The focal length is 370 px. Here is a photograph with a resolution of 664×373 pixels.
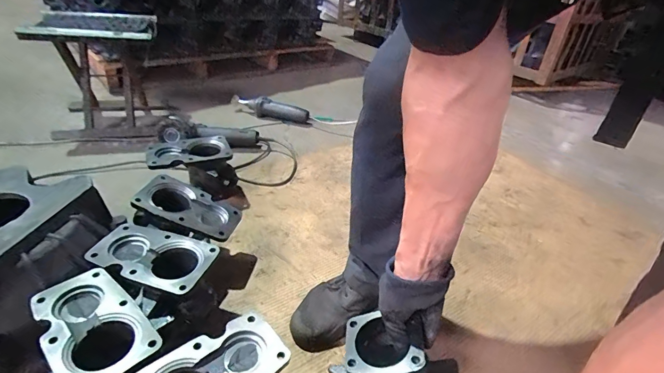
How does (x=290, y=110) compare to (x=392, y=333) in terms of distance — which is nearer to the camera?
(x=392, y=333)

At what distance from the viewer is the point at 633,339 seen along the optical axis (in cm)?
23.9

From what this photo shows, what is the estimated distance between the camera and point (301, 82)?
6.570ft

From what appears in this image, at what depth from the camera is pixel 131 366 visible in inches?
17.93

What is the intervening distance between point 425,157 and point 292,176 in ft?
2.385

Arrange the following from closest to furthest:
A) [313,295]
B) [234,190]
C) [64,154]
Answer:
[313,295]
[234,190]
[64,154]

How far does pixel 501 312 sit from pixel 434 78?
590mm

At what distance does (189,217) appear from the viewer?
2.293 ft

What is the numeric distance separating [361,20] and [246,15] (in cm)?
101.9

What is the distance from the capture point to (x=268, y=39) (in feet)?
5.481

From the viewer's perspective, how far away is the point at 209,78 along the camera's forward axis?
1.593 m

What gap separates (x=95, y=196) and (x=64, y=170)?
0.450m

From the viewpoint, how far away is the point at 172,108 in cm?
138.3

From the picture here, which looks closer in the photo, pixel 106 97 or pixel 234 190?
pixel 234 190

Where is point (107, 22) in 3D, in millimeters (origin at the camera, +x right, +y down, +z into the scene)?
(-635, -465, 1056)

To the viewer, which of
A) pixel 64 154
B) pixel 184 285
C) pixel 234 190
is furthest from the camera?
pixel 64 154

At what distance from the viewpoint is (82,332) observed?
0.492 metres

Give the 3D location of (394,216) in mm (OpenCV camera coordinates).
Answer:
(93, 45, 554)

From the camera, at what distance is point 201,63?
5.085 feet

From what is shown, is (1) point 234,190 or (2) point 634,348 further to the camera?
(1) point 234,190

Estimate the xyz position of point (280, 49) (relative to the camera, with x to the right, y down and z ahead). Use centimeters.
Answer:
(-23.8, -64.0, 173.7)

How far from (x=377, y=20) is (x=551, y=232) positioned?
69.56 inches

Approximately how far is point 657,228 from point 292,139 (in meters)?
1.063
